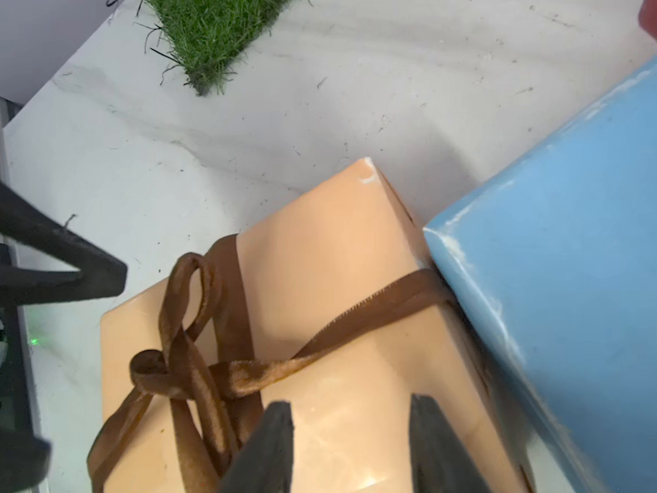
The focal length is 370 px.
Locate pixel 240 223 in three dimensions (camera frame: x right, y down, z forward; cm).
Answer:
(-6.1, -1.6, 26.5)

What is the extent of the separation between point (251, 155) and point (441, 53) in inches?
5.77

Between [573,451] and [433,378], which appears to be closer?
[573,451]

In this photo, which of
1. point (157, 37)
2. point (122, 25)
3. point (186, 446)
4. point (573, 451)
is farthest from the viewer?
point (122, 25)

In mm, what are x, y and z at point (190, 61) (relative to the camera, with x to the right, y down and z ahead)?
(-117, -147, 311)

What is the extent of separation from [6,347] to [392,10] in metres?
0.394

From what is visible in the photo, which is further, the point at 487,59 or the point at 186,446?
the point at 487,59

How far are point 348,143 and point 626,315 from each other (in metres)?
0.177

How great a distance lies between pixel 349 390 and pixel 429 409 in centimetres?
5.6

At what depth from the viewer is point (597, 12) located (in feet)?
0.626

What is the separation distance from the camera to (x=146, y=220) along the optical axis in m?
0.306

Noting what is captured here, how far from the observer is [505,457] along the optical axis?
0.390 ft

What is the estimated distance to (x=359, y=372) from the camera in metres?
0.143

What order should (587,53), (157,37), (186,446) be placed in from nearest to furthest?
(186,446) → (587,53) → (157,37)

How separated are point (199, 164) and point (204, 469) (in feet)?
0.694

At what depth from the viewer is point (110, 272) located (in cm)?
15.2

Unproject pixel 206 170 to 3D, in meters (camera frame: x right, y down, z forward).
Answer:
(-0.094, -0.056, 0.291)

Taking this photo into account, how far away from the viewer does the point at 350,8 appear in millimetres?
265

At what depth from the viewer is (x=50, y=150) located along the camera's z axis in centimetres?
39.1

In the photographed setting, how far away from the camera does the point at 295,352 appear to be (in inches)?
6.11

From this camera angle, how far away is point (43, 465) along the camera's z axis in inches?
4.33

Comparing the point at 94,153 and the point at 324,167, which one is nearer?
the point at 324,167
